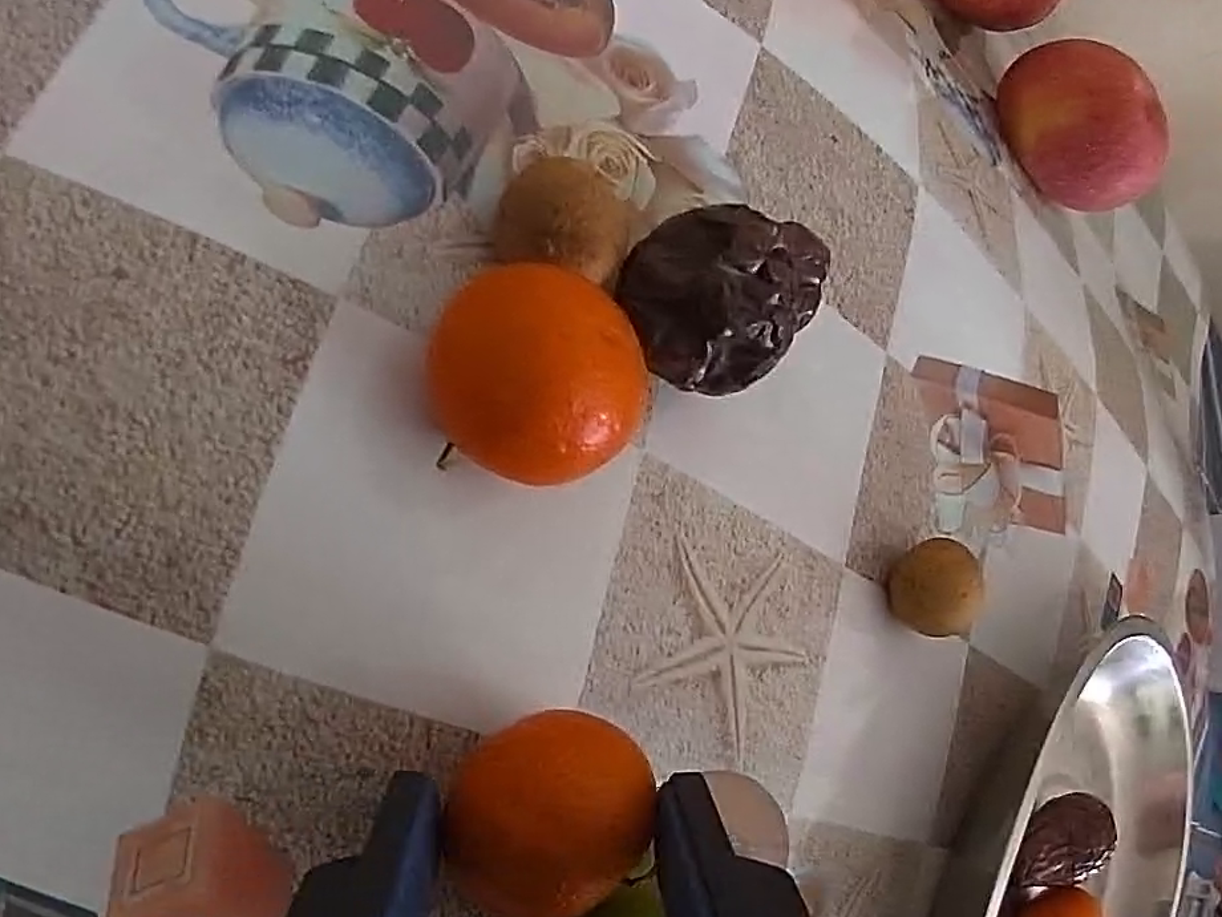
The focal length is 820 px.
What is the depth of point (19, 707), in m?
0.099
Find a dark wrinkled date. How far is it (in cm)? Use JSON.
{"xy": [719, 289], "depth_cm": 12.9}
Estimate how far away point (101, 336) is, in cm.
10.7
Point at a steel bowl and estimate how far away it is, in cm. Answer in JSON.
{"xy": [1117, 738], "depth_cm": 27.5}
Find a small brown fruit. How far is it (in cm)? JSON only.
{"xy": [933, 588], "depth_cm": 18.0}
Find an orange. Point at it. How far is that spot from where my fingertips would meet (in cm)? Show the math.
Where the fingertips would meet: at (535, 791), depth ≈ 13.1 cm
Orange: at (534, 360), depth ≈ 11.4 cm
Ahead = object depth - fingertip depth = 11.4 - 13.1 = -1.7 cm
Right of the fingertips ≈ 0.0 cm
Down from the fingertips ≈ -6.6 cm
Total distance = √(ahead² + right² + down²) = √((-1.7)² + 0.0² + (-6.6)²) = 6.8 cm
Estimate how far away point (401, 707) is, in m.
0.130
